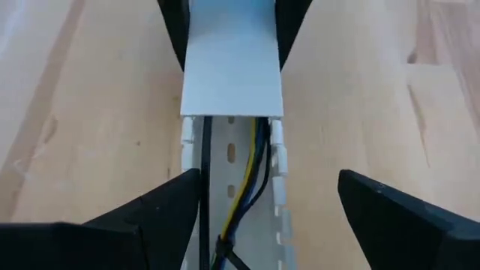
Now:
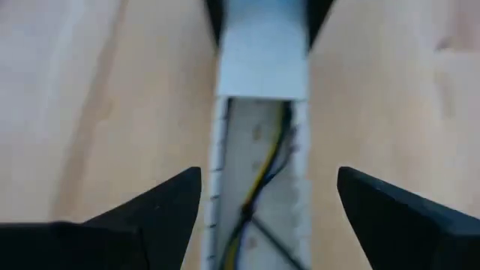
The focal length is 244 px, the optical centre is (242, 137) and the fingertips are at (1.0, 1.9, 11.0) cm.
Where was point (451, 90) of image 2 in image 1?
[424, 101]
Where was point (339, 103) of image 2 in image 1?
[313, 116]
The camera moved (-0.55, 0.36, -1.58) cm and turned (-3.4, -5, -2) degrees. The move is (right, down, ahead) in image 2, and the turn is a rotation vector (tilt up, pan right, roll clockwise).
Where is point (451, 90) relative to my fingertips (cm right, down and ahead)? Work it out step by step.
In image 1: (424, 101)
Lens distortion: small
Corrected for the turn = (424, 101) rotated by (3.4, 5, 2) degrees = (463, 90)
Shift in x = 463 − 451 = 12 px
Pixels from centre = 463 − 242 = 221 px
Depth = (focal length × move right − pixels from centre × move ahead) / shift = (244 × (-0.55) − 221 × (-1.58)) / 12 = (-134.2 − (-349.18)) / 12 = 214.98 / 12 = 17.9 cm
Right of the camera ≈ 15.6 cm
Down from the camera ≈ -3.5 cm
Offset = (right, down, depth) − fingertips = (15.6, -3.5, 17.9) − (1.0, 1.9, 11.0) = (14.6, -5.4, 6.9) cm
Between the fingers? no
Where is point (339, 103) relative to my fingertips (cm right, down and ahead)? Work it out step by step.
In image 1: (313, 116)
Lens distortion: small
Corrected for the turn = (313, 116) rotated by (3.4, 5, 2) degrees = (338, 103)
Shift in x = 338 − 339 = -1 px, too small to triangulate
Depth ≈ 18.0 cm
Right of the camera = (x − centre x) × depth / focal length = (339 − 242) × 18.0 / 244 = 7.2 cm
Down from the camera = (y − centre y) × depth / focal length = (103 − 137) × 18.0 / 244 = -2.5 cm
Offset = (right, down, depth) − fingertips = (7.2, -2.5, 18.0) − (1.0, 1.9, 11.0) = (6.2, -4.4, 7.0) cm
Between the fingers? no
